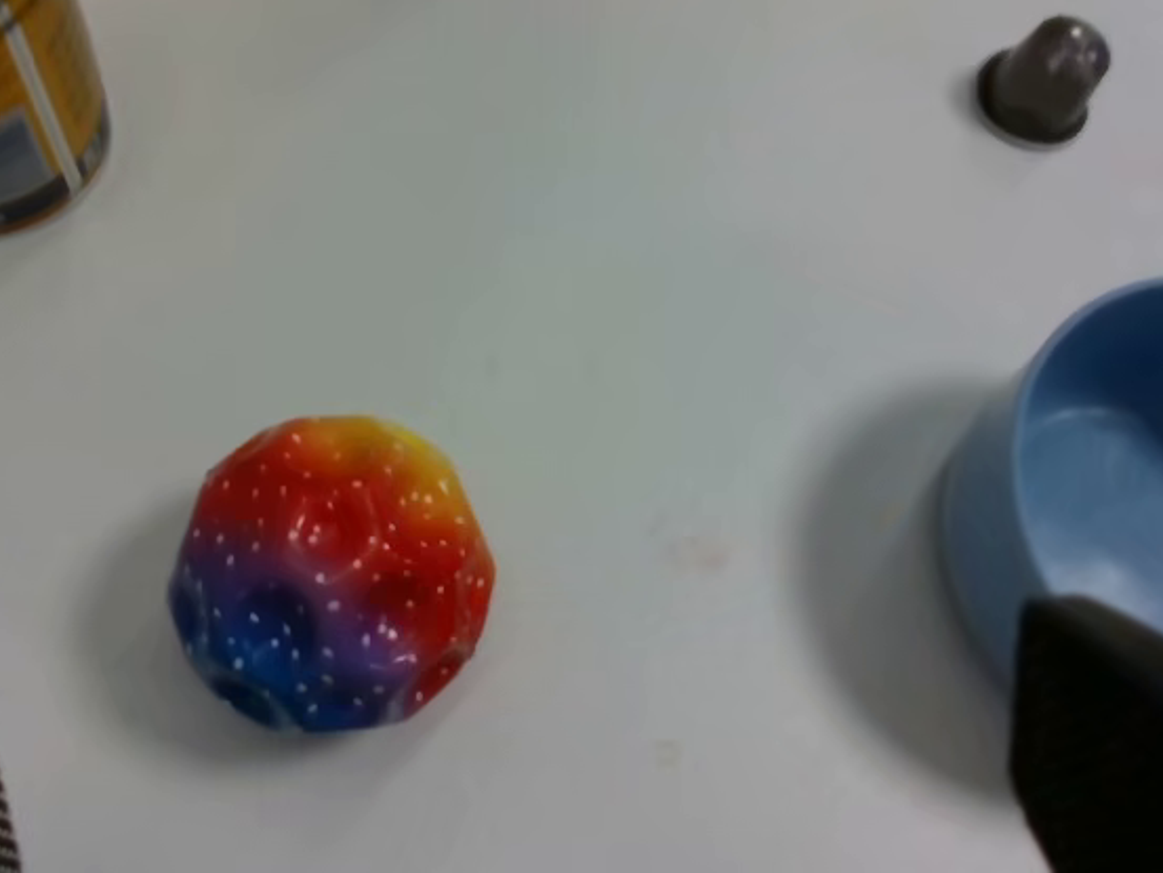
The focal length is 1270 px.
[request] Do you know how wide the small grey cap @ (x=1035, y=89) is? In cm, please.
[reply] Roughly 3.3 cm.
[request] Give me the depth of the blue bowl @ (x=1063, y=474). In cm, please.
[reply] Close to 33.5 cm.
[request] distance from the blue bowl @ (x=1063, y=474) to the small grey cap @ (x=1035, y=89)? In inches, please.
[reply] Around 4.8 in, point to point.
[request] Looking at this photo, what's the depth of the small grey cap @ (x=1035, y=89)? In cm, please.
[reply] Roughly 38.4 cm.
